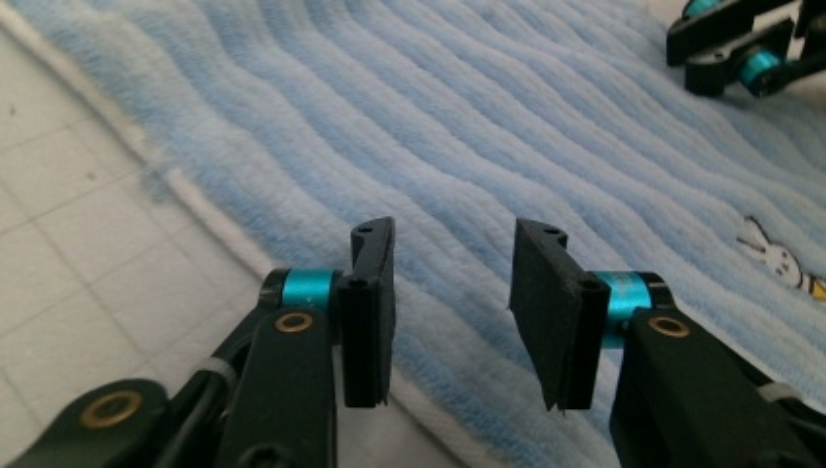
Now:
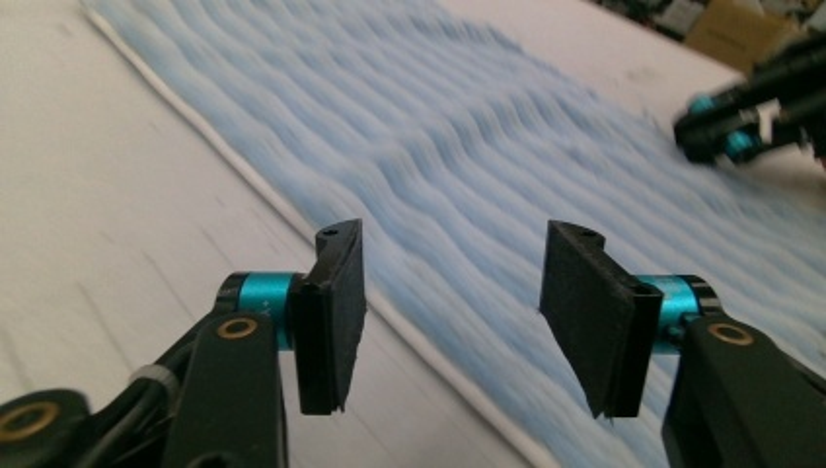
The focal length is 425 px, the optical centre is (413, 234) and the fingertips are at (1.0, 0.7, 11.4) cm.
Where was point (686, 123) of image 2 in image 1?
[681, 30]
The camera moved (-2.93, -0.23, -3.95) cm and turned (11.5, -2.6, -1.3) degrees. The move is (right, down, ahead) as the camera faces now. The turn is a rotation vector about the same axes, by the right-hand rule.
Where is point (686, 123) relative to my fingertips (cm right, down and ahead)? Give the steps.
In image 1: (681, 30)
Lens distortion: small
Corrected for the turn = (681, 30) rotated by (-11.5, 2.6, 1.3) degrees = (692, 129)
Disparity in x = 692 - 686 = 6 px, too small to triangulate
Estimated depth ≈ 27.5 cm
Right of the camera ≈ 17.9 cm
Down from the camera ≈ -7.2 cm
From the fingertips = (right, down, depth) - fingertips = (17.9, -7.2, 27.5) - (1.0, 0.7, 11.4) = (16.9, -7.9, 16.1) cm
Between the fingers? no
